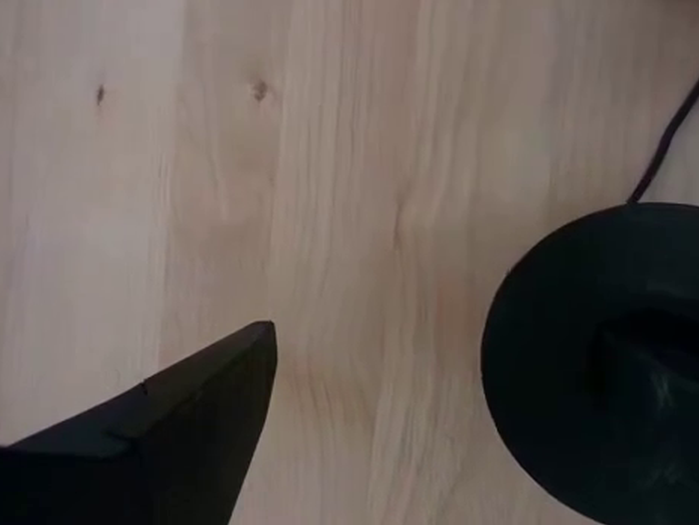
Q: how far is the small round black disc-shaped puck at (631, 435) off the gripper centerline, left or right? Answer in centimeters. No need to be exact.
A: Right 3 cm.
